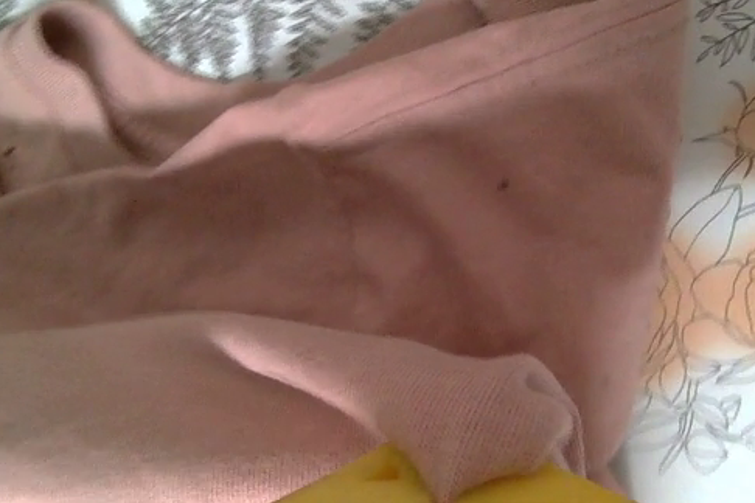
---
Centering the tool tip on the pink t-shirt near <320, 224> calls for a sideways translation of 1.2in left.
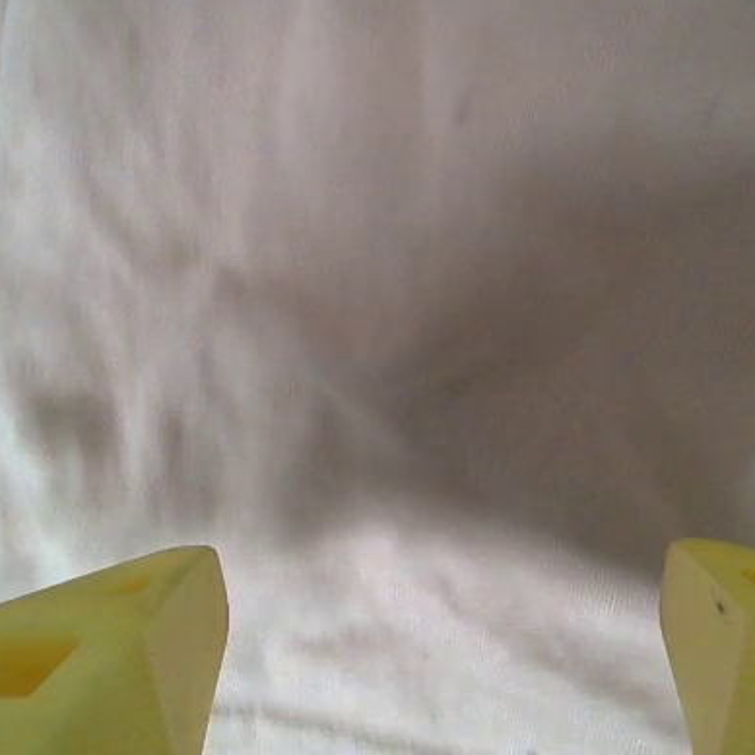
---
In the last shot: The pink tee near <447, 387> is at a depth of 5.2in.
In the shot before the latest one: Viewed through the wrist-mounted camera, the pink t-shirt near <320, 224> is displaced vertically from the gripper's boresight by 0.2in up.
